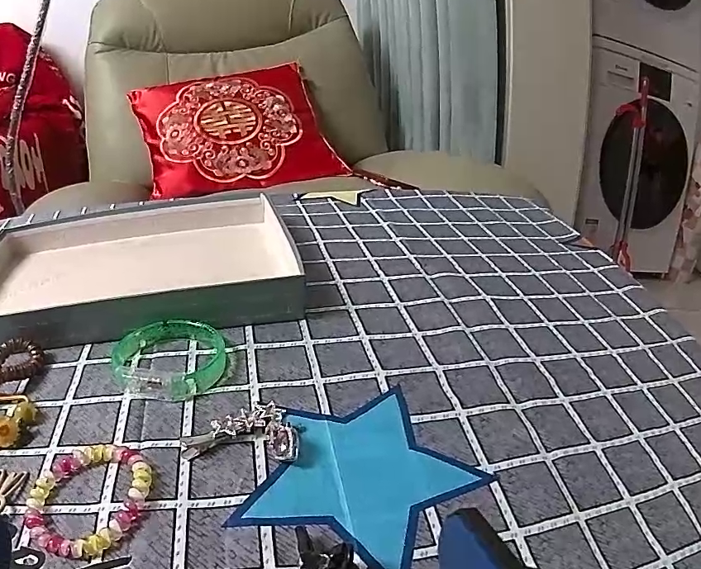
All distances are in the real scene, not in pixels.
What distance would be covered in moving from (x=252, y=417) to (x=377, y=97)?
4.280 ft

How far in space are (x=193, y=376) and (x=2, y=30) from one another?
1688mm

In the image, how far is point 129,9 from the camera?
1.131 metres

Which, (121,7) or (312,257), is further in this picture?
(121,7)

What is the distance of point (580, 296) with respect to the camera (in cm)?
43.9

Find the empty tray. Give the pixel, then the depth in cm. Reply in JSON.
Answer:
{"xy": [121, 257], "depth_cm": 45.3}

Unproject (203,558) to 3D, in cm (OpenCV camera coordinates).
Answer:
(-5.9, 11.7, 18.8)

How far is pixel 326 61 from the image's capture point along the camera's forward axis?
128.1cm

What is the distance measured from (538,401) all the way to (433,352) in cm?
8.0

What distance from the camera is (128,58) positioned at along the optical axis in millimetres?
1149

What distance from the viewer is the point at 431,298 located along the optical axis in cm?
41.1

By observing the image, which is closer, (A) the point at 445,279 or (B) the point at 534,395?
(B) the point at 534,395

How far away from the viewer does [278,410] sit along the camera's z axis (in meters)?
0.278

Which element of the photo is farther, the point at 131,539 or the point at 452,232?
the point at 452,232

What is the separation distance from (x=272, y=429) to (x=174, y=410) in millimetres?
61

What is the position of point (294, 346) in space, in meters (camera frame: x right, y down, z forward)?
(-0.037, 0.041, 0.337)

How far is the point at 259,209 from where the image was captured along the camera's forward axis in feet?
1.753

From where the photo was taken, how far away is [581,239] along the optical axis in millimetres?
555
